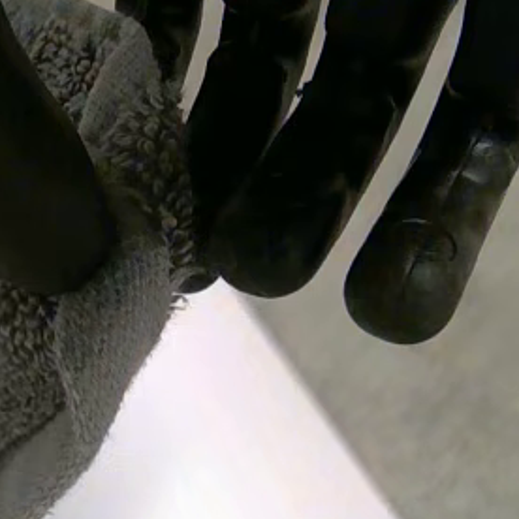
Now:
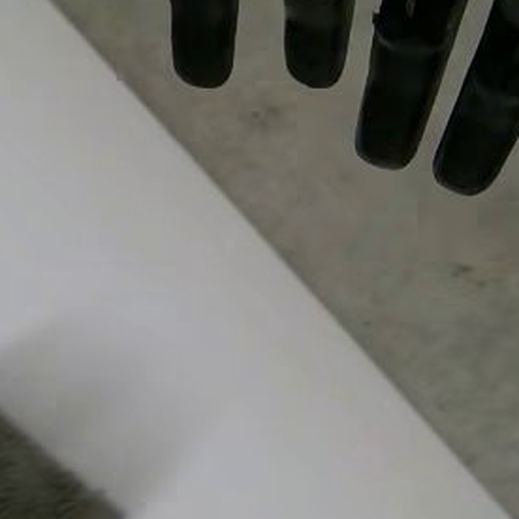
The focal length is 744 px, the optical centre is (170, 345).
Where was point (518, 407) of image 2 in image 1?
[456, 478]
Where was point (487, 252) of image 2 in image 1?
[439, 331]
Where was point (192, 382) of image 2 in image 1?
[130, 426]
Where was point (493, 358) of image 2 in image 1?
[437, 429]
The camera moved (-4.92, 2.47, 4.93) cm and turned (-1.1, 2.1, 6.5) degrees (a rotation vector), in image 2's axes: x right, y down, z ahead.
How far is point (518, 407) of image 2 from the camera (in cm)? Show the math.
In image 1: (456, 478)
Lens distortion: small
Corrected for the turn = (456, 478) rotated by (1.1, -2.1, -6.5) degrees = (437, 431)
Shift in x = 437 - 518 = -81 px
Pixels from centre = 437 - 170 = 267 px
Depth = (focal length · move right - pixels from centre · move ahead) / shift = (744 · (-4.92) - 267 · 4.93) / (-81) = (-3660.48 - 1316.31) / (-81) = -4976.79 / (-81) = 61.4 cm
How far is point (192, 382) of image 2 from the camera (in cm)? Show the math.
In image 1: (130, 426)
Lens distortion: small
Corrected for the turn = (130, 426) rotated by (1.1, -2.1, -6.5) degrees = (111, 417)
Shift in x = 111 - 192 = -81 px
Pixels from centre = 111 - 170 = -59 px
Depth = (focal length · move right - pixels from centre · move ahead) / shift = (744 · (-4.92) - (-59) · 4.93) / (-81) = (-3660.48 - (-290.87)) / (-81) = -3369.61 / (-81) = 41.6 cm
